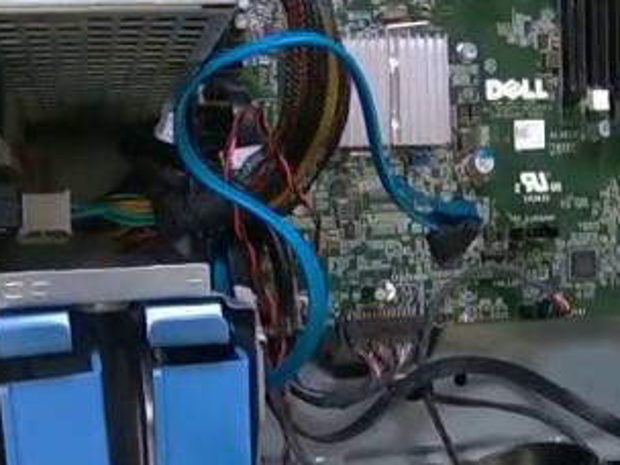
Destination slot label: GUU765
Operator: Report the depth value at the spot at pixel (98,410). Reply in plain English.
Robot: Approximately 0.162 m.
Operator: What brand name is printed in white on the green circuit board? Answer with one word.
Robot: Dell
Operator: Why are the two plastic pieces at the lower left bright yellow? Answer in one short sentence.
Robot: Those plastic pieces are actually blue, not yellow.
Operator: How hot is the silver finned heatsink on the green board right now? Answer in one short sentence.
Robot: I can't tell its temperature from what I see.
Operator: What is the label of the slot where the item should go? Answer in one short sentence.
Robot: The destination slot label is GUU765.
